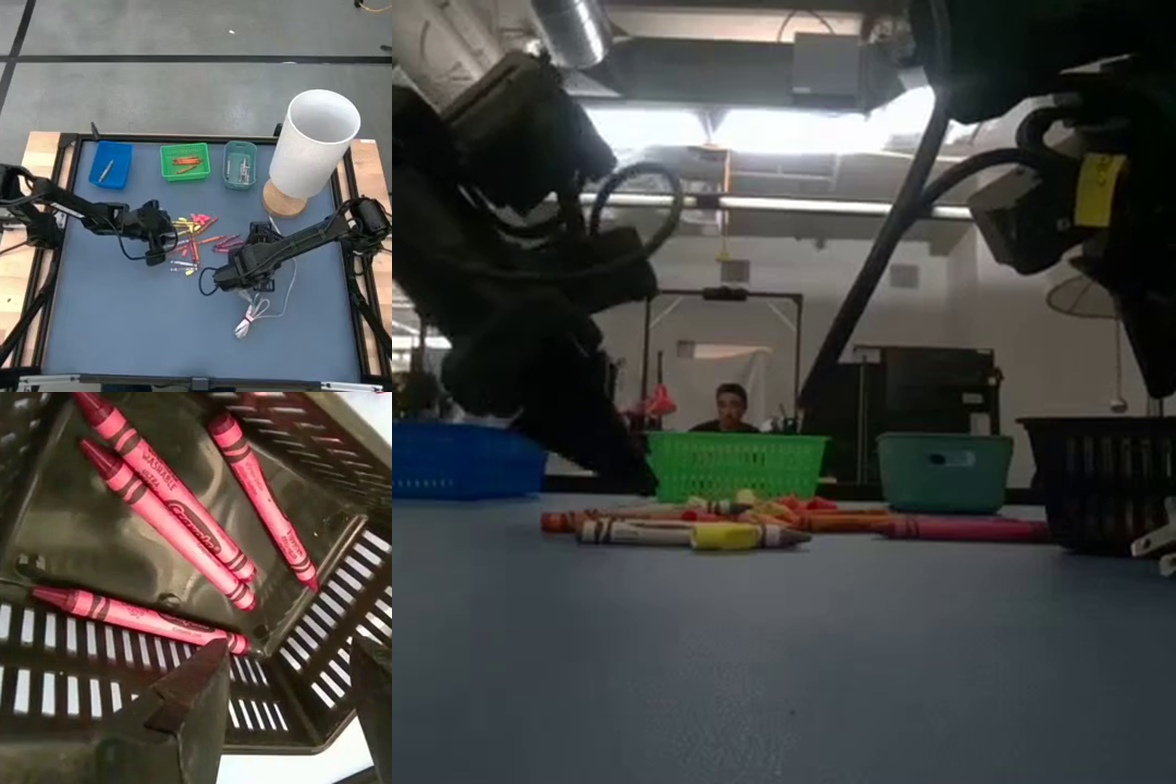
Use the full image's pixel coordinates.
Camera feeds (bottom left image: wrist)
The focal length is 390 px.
alignment move for the black slotted basket at (15, 524), in cm? Format: JSON Use signs: + is right and up.

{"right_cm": -8.4, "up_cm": 3.4}

what's the forward distance to the black slotted basket at (15, 524) from the fingertips along the approach axis
I need it in cm. Format: JSON

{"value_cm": 2.4}

